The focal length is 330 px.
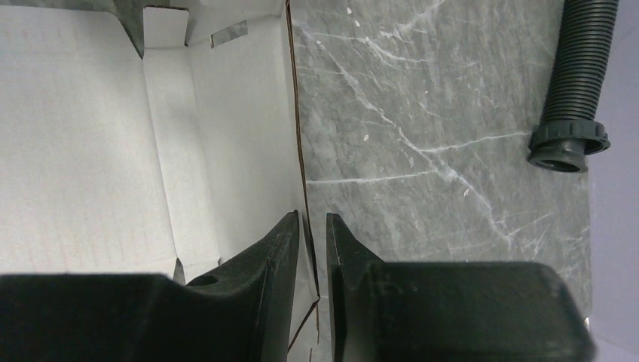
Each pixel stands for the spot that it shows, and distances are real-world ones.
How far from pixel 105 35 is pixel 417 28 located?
0.222m

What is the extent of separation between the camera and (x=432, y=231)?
12.37 inches

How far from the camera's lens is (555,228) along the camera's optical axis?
0.439 metres

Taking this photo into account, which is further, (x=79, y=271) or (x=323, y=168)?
(x=323, y=168)

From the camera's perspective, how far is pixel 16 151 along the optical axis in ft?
0.514

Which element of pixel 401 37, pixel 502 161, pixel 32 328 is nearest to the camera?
pixel 32 328

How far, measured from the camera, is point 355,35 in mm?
242

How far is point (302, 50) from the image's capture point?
22.3cm

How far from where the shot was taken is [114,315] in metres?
0.031

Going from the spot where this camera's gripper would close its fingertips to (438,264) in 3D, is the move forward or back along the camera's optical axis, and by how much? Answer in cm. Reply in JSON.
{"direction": "back", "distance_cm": 11.4}

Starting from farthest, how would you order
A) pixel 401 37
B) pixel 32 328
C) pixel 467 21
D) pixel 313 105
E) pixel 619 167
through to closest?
pixel 619 167 > pixel 467 21 > pixel 401 37 > pixel 313 105 > pixel 32 328

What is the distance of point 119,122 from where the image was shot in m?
0.176

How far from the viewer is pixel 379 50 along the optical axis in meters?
0.255

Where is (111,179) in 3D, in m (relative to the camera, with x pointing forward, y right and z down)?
(0.178, -0.117, 0.000)

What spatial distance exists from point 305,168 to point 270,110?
0.309ft

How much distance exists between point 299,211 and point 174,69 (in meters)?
0.114

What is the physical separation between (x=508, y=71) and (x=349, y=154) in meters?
0.215

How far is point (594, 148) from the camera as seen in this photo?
35.4 cm

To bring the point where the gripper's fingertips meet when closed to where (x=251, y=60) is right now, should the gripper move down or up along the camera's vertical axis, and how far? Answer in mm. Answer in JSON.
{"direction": "up", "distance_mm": 73}

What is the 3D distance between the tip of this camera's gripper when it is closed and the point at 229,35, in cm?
9.7

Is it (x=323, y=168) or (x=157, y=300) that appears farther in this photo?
(x=323, y=168)

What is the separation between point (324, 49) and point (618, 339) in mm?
670

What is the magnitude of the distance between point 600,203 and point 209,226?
0.544m

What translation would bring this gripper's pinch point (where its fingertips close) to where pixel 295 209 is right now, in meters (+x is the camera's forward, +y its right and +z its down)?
(0.000, -0.008, -0.005)

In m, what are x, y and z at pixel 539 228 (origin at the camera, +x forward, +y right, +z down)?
(0.416, 0.274, 0.062)

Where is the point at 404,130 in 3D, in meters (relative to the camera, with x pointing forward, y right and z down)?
(0.279, 0.067, -0.041)

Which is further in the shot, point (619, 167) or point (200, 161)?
point (619, 167)
